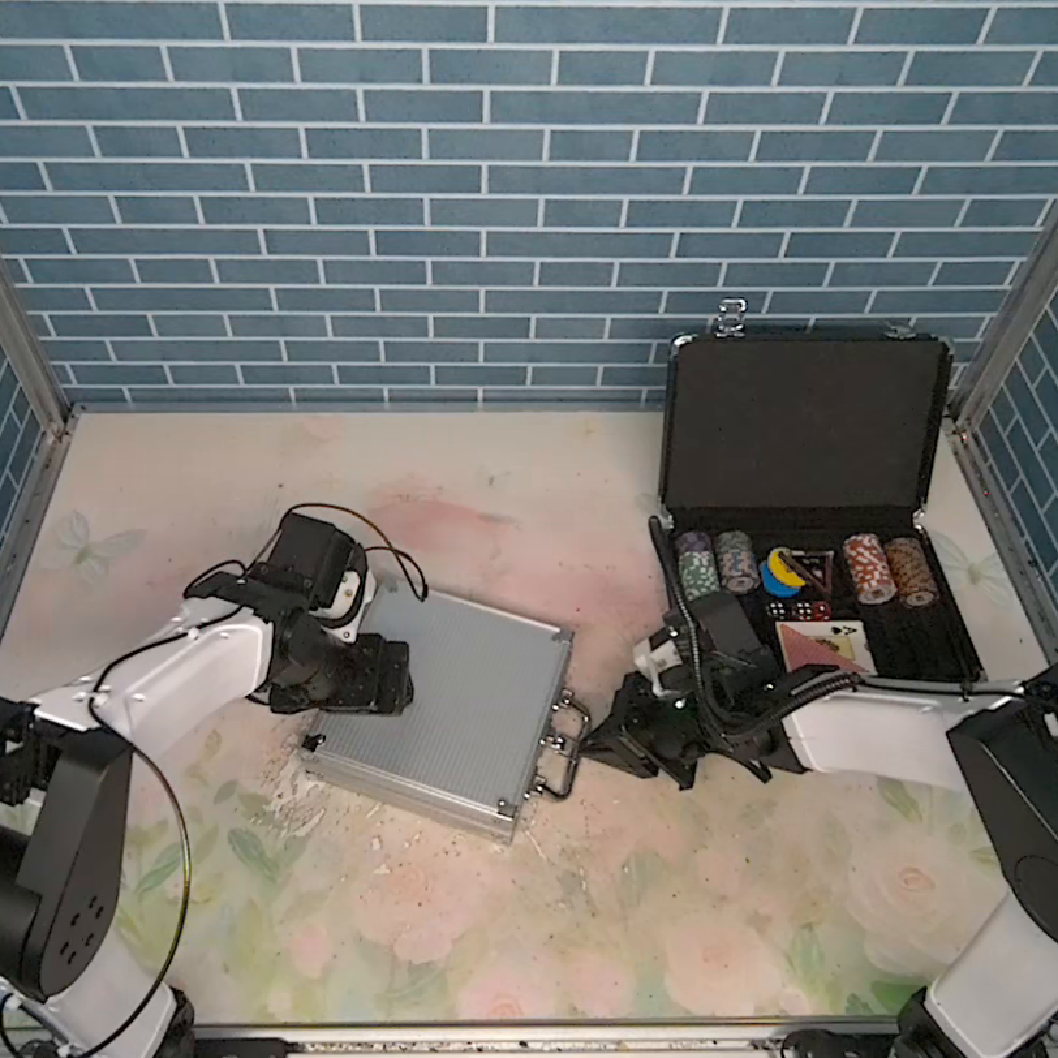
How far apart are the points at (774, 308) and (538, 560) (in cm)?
42.1
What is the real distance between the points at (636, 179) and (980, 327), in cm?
50.2
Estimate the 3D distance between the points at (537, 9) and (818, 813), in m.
0.794
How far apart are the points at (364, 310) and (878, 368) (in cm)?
58.6
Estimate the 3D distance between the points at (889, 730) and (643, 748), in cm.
27.5
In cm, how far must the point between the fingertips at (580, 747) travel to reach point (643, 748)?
10.2
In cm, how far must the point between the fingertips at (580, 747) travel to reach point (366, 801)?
21.0
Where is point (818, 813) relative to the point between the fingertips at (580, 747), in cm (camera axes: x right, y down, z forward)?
22.3, 5.8, -2.0
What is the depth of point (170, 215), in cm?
105.1
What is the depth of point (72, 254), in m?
1.095
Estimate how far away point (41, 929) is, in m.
0.449
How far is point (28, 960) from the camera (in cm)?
44.8
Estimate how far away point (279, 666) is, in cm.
67.6
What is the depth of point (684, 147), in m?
0.994
